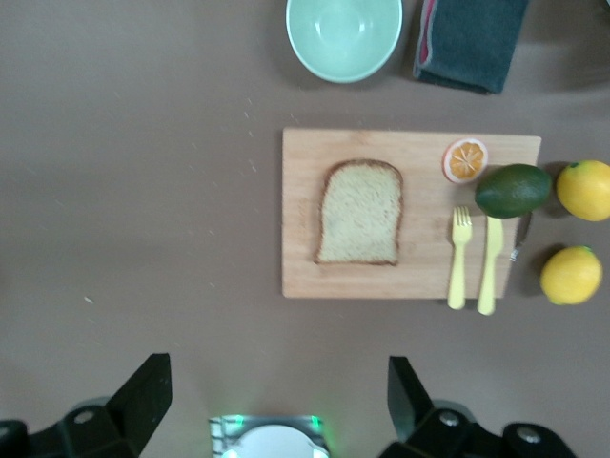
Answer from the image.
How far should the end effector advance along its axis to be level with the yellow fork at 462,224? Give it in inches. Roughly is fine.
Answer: I'd say 13in.
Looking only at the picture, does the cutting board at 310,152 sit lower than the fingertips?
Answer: No.
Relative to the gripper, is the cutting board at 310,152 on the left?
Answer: no
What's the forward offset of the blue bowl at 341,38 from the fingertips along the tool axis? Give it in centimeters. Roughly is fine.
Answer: 29cm forward.
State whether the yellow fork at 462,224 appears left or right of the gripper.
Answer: Right.
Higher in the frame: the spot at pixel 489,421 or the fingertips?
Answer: In the frame, the fingertips appear higher than the spot at pixel 489,421.
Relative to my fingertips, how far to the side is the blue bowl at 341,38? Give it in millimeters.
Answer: It comes to 53mm to the right.
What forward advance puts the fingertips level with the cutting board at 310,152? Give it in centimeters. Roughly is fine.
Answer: I'd say 32cm.
